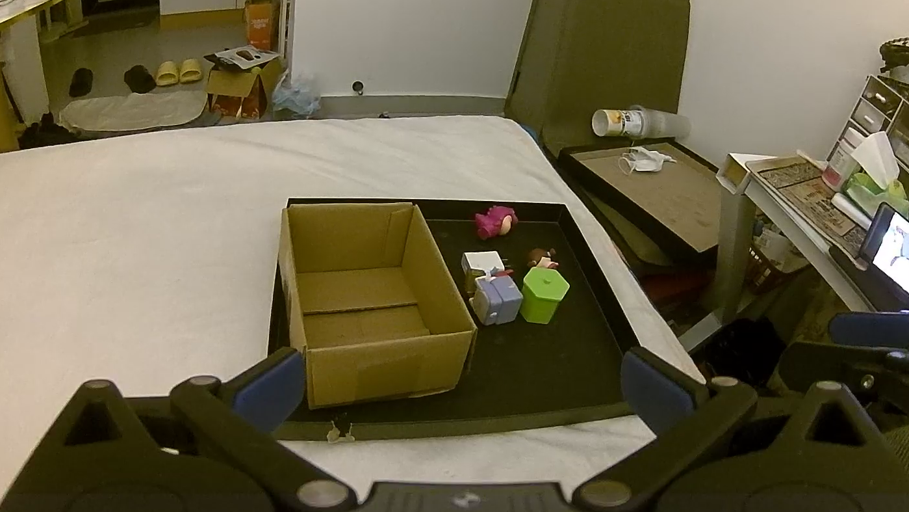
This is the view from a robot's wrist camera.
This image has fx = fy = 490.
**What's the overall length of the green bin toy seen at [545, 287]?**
6.6 centimetres

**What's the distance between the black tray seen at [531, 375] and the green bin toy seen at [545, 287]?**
10.5 centimetres

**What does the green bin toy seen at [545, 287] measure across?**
4.6 centimetres

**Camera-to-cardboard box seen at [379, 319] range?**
52.3 centimetres

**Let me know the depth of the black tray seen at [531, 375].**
51.6 centimetres

